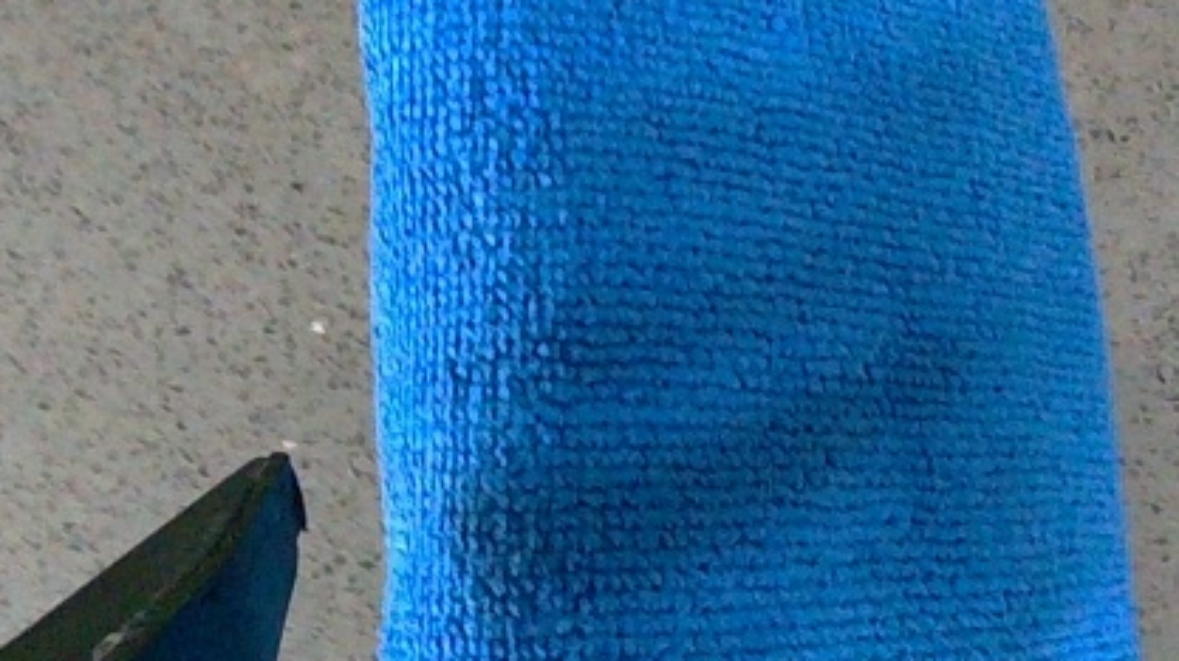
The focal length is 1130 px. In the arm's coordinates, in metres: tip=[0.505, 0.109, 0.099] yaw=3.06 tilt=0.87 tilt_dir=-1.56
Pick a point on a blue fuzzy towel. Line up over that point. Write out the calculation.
Blue fuzzy towel: pixel (713, 309)
Spot straight below the gripper: (740, 535)
Gap right in the image ≈ -0.003 m
Gap up in the image ≈ 0.025 m
Image right, in the arm's axes = (cos(yaw), sin(yaw)) = (cos(3.06), sin(3.06)) = (-0.997, 0.082)
Image up, in the arm's axes = (-sin(yaw), cos(yaw)) = (-0.082, -0.997)
Move = gap right * image right + gap up * image up = -0.003 * (-0.997, 0.082) + 0.025 * (-0.082, -0.997) = (0.001, -0.025) m
Target = tip + move = (0.505, 0.109) + (0.001, -0.025) = (0.506, 0.084) m
Distance to move = sqrt(0.001^2 + (-0.025)^2) = 0.025 m
Lined up already (within 0.02 m)? 0.025 >= 0.02, so no
